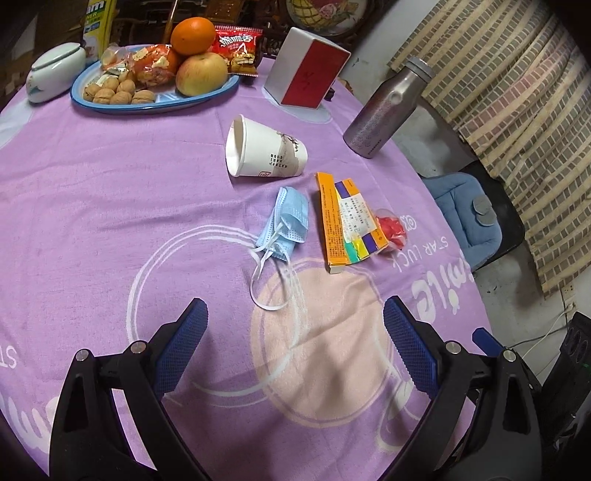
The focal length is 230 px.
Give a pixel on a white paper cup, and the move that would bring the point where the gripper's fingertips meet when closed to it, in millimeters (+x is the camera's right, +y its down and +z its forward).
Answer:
(264,149), offset (-31, -122, 80)

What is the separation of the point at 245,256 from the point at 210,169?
104mm

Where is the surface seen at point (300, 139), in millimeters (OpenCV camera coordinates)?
(6, -146, 315)

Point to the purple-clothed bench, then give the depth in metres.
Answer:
[110,207], 0.150 metres

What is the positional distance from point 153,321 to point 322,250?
167mm

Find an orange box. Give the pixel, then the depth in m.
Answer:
(331, 222), 0.225 m

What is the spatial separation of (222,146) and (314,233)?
0.147m

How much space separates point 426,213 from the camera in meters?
0.370

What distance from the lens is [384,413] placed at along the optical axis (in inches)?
6.36

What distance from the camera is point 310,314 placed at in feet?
0.614

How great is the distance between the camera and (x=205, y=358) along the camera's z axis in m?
0.136

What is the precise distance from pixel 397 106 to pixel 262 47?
0.266m

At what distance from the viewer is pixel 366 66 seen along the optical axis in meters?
1.180

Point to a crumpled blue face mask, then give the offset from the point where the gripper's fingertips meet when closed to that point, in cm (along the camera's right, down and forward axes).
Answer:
(285, 225), offset (-0.8, -4.5, 5.6)

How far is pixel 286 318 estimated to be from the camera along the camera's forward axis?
177 mm

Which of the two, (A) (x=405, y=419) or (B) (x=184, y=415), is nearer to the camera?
(B) (x=184, y=415)

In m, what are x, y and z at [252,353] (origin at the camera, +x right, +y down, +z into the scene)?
(-0.032, 0.085, 0.152)

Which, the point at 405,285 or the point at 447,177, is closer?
the point at 405,285

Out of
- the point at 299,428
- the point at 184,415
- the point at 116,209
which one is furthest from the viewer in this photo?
the point at 116,209

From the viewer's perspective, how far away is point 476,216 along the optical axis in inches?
26.05

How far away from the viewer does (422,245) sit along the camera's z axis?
0.319m
